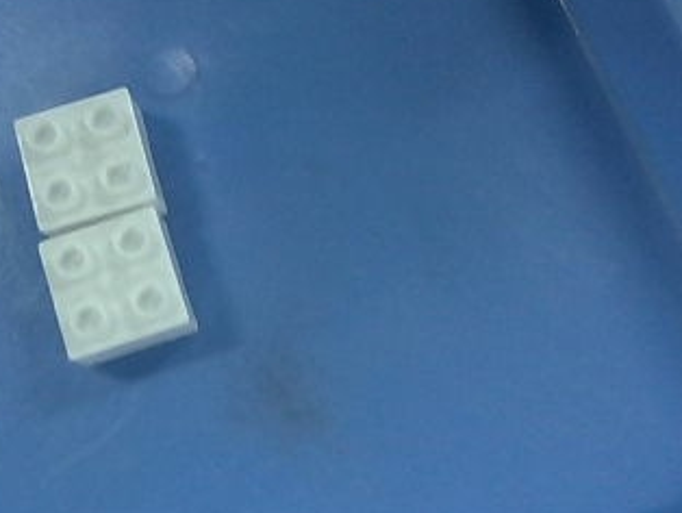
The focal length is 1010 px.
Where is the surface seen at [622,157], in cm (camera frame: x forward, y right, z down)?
(27.9, 7.4, -2.6)

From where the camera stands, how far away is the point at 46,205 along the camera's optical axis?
255 mm

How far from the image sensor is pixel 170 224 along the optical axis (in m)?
0.275

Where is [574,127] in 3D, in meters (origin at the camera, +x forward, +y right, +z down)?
(0.280, 0.062, -0.035)

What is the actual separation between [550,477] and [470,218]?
0.069 m

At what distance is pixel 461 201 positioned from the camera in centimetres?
27.6

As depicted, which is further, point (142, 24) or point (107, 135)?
point (142, 24)

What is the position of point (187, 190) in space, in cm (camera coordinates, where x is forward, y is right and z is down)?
(27.7, -4.2, -1.8)

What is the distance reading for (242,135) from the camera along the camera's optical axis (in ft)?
0.917

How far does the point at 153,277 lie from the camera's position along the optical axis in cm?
25.2

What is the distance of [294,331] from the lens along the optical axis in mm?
270

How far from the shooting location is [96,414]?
0.870 ft

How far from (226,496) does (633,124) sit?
0.145 metres

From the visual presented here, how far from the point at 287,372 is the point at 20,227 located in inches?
3.33

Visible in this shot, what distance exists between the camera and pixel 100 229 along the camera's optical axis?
0.254 metres

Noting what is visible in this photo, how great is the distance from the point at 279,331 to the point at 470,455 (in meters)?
0.058

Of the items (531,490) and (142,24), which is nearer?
(531,490)

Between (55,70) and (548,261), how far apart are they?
0.147 metres

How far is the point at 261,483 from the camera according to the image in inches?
10.34
